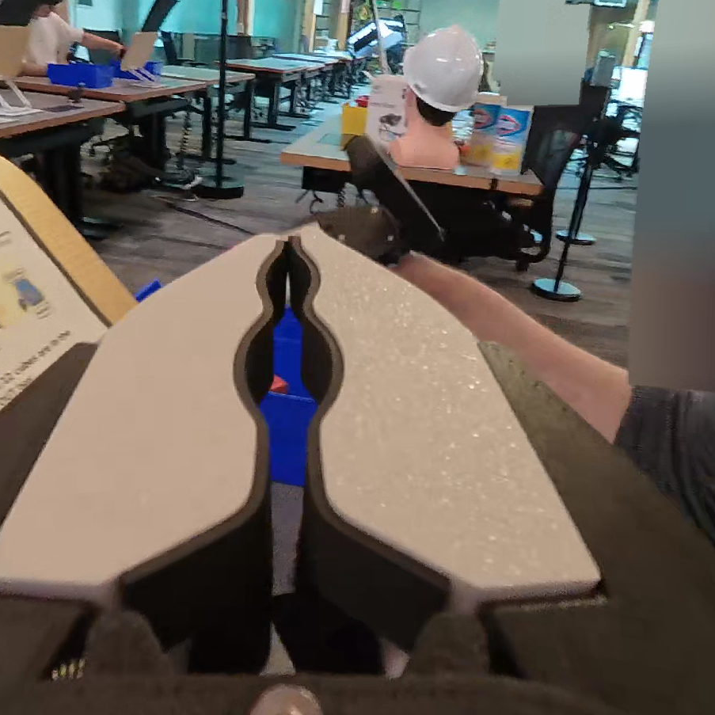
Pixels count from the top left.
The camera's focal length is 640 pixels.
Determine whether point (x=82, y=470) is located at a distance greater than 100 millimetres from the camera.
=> Nope.
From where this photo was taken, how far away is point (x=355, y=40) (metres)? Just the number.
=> 3.705
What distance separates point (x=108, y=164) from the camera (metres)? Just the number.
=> 4.410
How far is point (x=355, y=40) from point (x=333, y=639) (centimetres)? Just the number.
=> 389.0
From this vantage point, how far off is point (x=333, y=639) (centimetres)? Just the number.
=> 44.3
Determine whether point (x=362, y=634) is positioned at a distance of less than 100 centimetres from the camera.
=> Yep.
